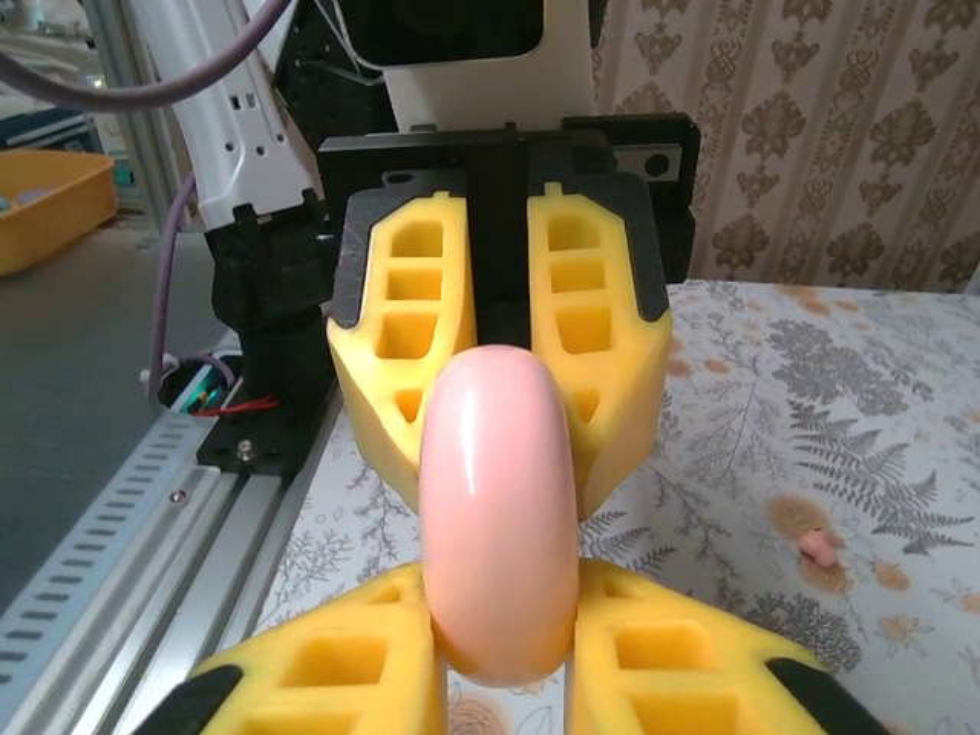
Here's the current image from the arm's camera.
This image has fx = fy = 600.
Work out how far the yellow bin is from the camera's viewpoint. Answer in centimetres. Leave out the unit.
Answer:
64.2
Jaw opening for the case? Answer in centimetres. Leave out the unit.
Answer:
2.1
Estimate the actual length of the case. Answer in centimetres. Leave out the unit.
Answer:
4.5
